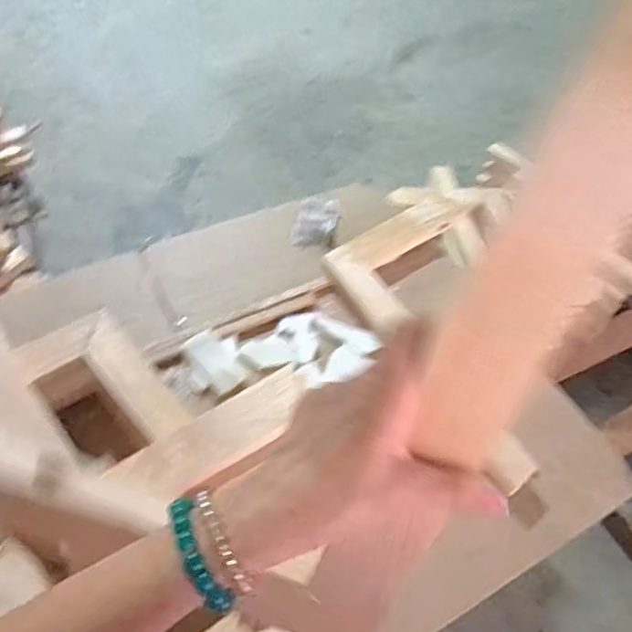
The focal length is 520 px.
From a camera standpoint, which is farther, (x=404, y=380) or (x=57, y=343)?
(x=57, y=343)

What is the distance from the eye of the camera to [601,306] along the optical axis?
1362 mm

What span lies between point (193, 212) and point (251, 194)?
24.7 cm

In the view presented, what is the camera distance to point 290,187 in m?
2.08

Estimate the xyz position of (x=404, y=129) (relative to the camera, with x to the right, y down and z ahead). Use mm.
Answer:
(410, -869, 2419)

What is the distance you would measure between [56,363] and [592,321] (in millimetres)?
1273

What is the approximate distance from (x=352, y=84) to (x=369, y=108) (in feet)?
0.42

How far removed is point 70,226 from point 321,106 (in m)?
1.17

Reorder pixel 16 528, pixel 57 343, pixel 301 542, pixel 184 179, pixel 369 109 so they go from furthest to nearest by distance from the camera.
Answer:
pixel 369 109 → pixel 184 179 → pixel 57 343 → pixel 16 528 → pixel 301 542

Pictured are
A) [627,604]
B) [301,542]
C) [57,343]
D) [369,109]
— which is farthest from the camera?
[369,109]

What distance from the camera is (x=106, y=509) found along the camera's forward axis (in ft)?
1.19

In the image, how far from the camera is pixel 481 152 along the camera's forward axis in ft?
8.05

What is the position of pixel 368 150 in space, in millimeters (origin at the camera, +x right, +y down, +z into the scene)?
(235, -743, 2330)

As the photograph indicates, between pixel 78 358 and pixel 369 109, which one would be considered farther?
pixel 369 109

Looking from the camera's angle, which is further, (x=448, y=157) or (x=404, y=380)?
(x=448, y=157)

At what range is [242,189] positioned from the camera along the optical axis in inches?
79.59

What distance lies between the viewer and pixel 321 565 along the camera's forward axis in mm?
319

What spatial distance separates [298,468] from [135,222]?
5.735 feet

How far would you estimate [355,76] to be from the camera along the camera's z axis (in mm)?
2313

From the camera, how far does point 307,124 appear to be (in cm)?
220.8

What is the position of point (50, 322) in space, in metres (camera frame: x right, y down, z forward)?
(-0.388, 0.010, 0.760)

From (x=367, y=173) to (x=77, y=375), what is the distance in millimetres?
1839

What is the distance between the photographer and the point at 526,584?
47.07 inches
